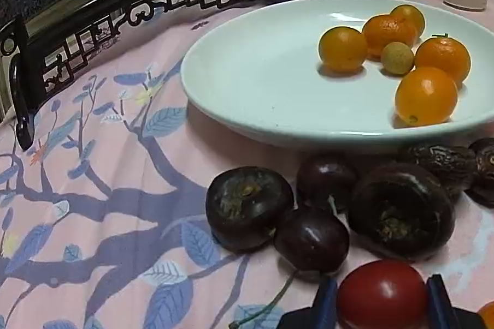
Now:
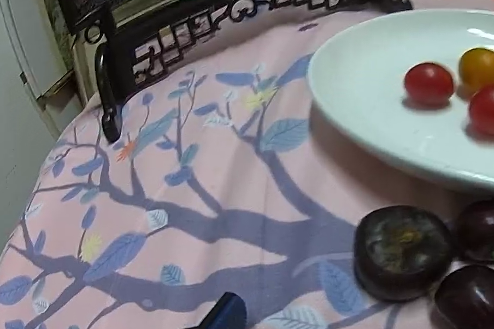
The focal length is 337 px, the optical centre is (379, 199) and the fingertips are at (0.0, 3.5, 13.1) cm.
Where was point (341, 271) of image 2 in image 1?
[200, 230]
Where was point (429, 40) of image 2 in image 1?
[297, 26]
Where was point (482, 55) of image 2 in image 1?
[340, 32]
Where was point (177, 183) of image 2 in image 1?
[77, 176]
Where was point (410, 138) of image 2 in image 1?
[266, 112]
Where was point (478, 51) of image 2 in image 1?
[337, 29]
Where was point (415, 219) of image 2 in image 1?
[256, 175]
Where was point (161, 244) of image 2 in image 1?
[64, 229]
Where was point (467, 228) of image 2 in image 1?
[301, 179]
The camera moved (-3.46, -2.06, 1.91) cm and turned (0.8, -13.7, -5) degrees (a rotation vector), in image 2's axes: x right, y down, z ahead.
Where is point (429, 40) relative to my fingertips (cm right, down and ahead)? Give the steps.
In image 1: (297, 26)
Lens distortion: too large to triangulate
Estimated depth ~ 28.6 cm
Right of the camera ~ 4.6 cm
Down from the camera ~ -14.8 cm
Offset = (right, down, depth) - fingertips = (4.6, -14.8, 28.6) - (0.0, 3.5, 13.1) = (4.6, -18.3, 15.5) cm
Would closing now pinch that exact spot? no
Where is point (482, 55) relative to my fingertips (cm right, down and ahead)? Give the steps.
In image 1: (340, 32)
Lens distortion: too large to triangulate
Estimated depth ~ 20.5 cm
Right of the camera ~ 6.9 cm
Down from the camera ~ -9.7 cm
Offset = (right, down, depth) - fingertips = (6.9, -9.7, 20.5) - (0.0, 3.5, 13.1) = (6.9, -13.2, 7.4) cm
Would closing now pinch that exact spot? no
